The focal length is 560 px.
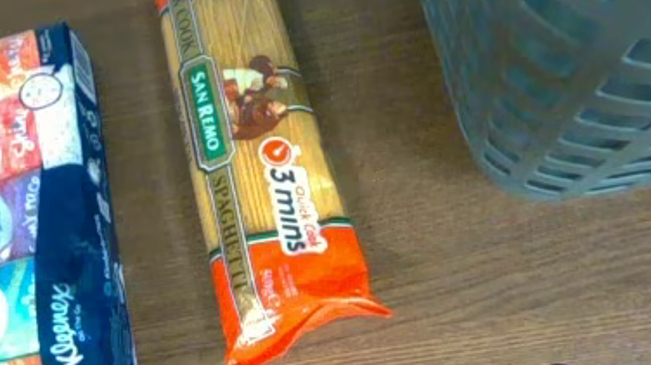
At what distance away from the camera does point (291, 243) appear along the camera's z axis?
30.7 cm

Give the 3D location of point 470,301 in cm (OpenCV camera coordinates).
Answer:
(7.9, 6.7, 32.5)

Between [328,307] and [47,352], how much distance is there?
5.80 inches

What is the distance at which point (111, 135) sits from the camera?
0.38 meters

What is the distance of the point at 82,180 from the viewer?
315 millimetres

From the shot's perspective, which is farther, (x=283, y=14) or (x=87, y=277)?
(x=283, y=14)

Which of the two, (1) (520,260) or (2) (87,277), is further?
(1) (520,260)

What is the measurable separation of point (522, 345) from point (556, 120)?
15.1 cm

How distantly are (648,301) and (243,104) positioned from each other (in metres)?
0.25

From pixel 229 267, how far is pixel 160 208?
0.272 ft

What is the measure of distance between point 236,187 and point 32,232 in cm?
11.8

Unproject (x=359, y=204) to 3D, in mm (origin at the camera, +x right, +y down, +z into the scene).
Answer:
(19, 14, 350)

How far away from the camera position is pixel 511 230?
33.8 cm

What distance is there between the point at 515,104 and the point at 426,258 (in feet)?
0.43

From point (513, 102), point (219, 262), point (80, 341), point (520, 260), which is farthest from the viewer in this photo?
point (520, 260)

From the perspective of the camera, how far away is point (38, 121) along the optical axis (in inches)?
12.69

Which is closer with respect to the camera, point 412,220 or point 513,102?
point 513,102

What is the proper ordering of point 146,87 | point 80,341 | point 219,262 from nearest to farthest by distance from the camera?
point 80,341 → point 219,262 → point 146,87

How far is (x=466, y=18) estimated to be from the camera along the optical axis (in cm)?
23.3

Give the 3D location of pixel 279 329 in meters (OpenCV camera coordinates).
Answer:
(-0.025, 0.077, 0.291)

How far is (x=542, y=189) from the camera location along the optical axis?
0.30 meters

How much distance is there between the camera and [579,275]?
1.071 ft

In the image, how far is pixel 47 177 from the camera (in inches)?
12.16
